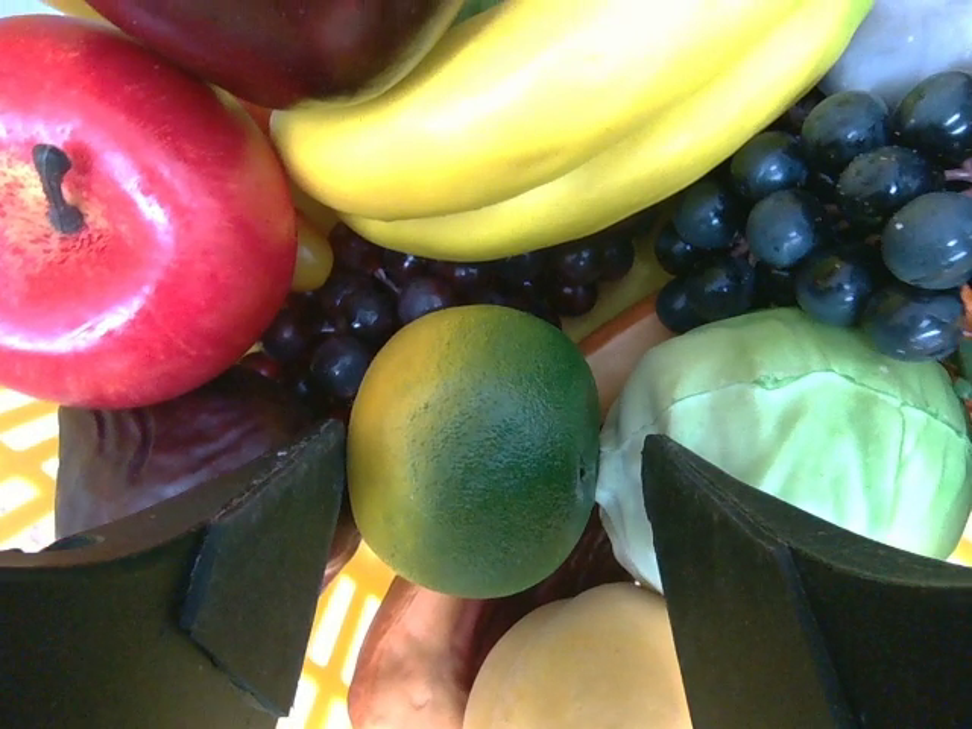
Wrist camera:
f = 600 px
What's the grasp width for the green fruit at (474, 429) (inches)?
Approx. 2in

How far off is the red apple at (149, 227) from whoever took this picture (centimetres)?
Approx. 11cm

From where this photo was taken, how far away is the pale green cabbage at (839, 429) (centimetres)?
Approx. 12cm

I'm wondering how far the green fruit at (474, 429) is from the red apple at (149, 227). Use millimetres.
Approx. 74mm

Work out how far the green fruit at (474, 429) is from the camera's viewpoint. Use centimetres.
Approx. 12cm

